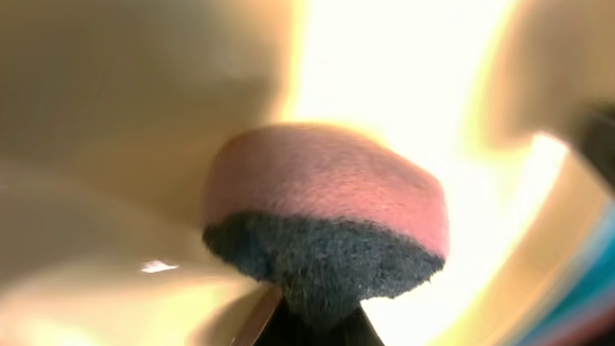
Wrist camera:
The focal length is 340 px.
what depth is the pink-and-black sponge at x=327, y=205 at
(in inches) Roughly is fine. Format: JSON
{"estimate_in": 3}
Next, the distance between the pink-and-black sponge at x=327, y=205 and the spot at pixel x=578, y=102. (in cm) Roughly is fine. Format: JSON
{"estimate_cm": 8}
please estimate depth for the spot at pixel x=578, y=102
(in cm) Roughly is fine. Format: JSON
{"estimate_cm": 9}
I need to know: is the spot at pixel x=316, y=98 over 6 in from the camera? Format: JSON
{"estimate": false}
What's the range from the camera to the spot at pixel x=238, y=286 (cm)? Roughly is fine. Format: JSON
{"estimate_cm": 10}
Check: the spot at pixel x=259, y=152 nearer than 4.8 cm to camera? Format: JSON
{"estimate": false}
